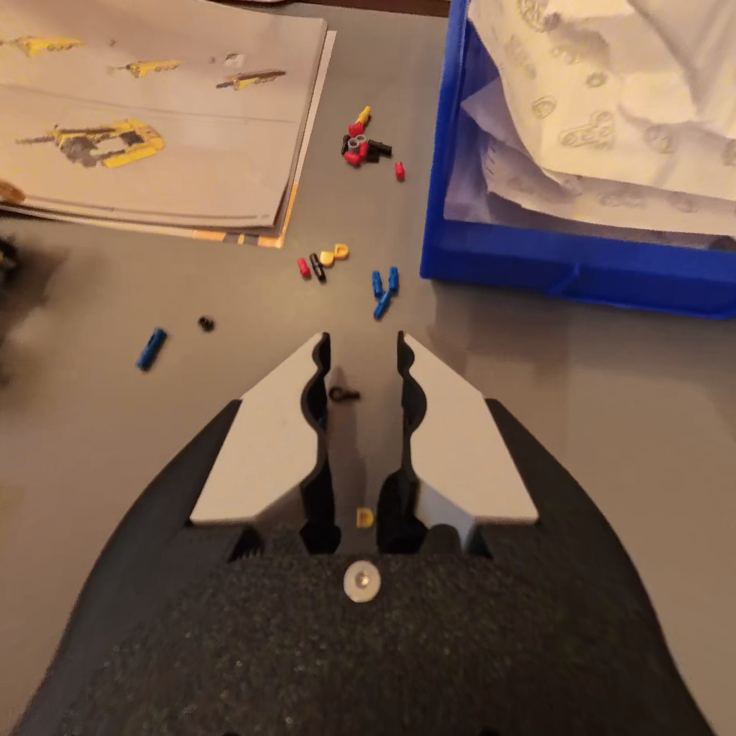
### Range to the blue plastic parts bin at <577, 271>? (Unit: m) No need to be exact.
0.13

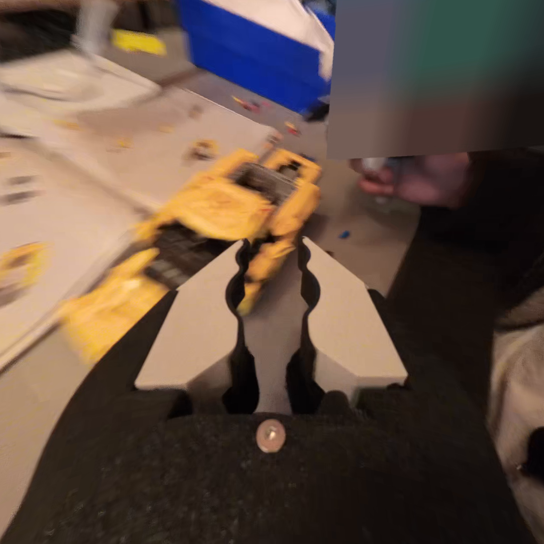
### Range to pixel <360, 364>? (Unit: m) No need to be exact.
0.07

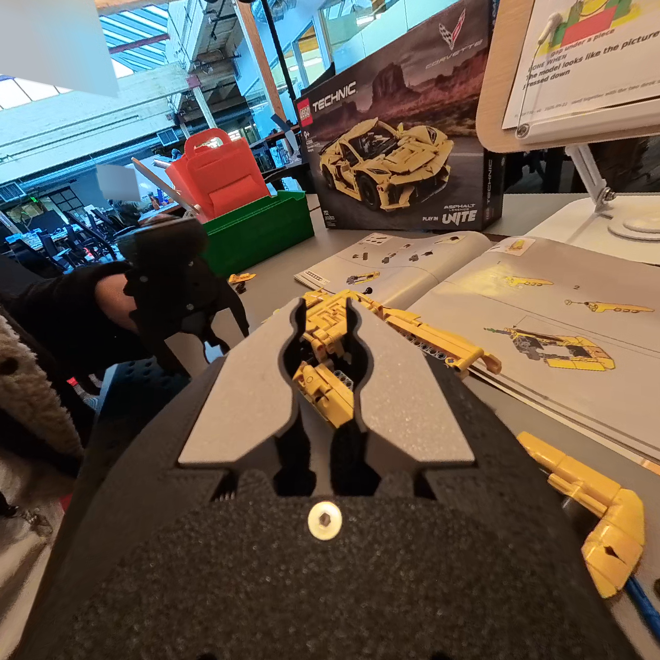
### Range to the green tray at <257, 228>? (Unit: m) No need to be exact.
0.62

